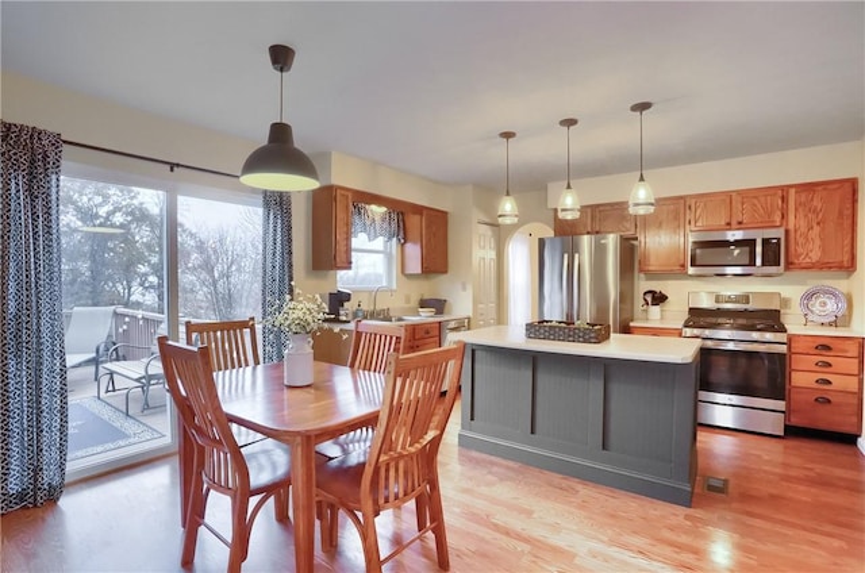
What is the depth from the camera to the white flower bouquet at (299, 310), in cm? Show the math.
Opposite edges: (267, 317), (325, 317)
Actual size parallel to the image plane ≈ 30.0 cm
Apparent size = 325 - 267 = 58 px
Focal length ≈ 440 px
Distance = focal length × actual size / apparent size = 440 × 30.0 / 58 = 227.6 cm
